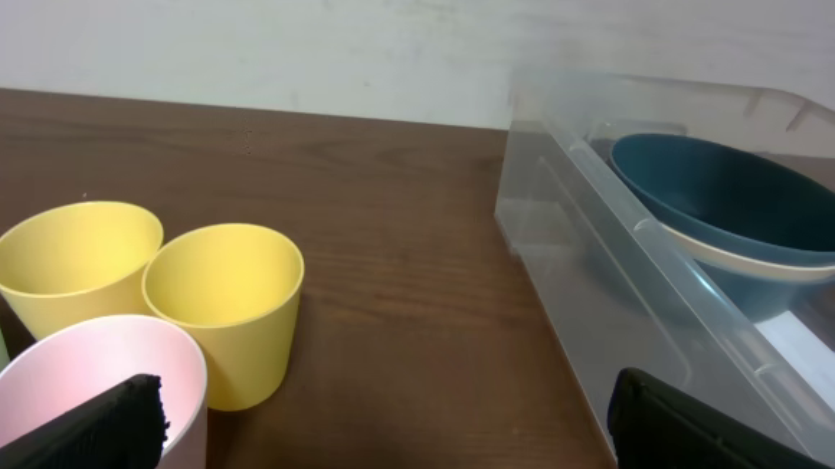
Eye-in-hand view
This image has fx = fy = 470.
The dark blue bowl at (727, 196) is located 0.437 meters from the end effector's fingertips.
The distance from the fingertips to the yellow cup at (225, 274) is 0.200 meters.
